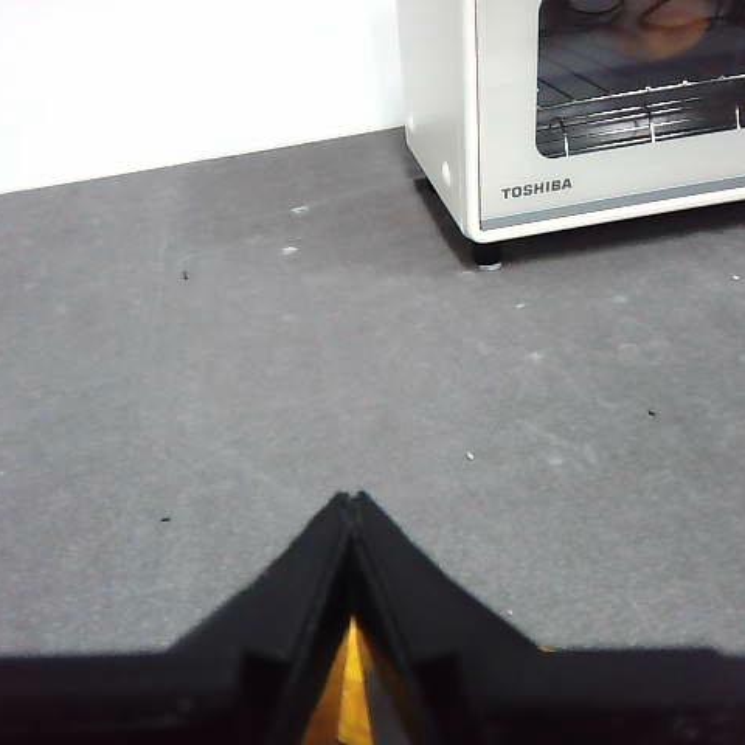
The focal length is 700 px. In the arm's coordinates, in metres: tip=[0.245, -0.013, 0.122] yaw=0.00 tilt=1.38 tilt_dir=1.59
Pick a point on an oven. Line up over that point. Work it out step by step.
Oven: pixel (618, 117)
Where the gripper would land: below the picture
Gap right in the picture ≈ 0.148 m
Gap up in the picture ≈ 0.318 m
Picture right, in the arm's axes = (cos(yaw), sin(yaw)) = (cos(0.00), sin(0.00)) = (1.000, 0.000)
Picture up, in the arm's axes = (-sin(yaw), cos(yaw)) = (0.000, 1.000)
Move = gap right · picture right + gap up · picture up = 0.148 · (1.000, 0.000) + 0.318 · (0.000, 1.000) = (0.148, 0.318) m
Goal = tip + move = (0.245, -0.013) + (0.148, 0.318) = (0.393, 0.305) m
Distance to move = √(0.148² + 0.318²) = 0.351 m
Lined up to begin with (within 0.02 m)? 0.351 ≥ 0.02, so no
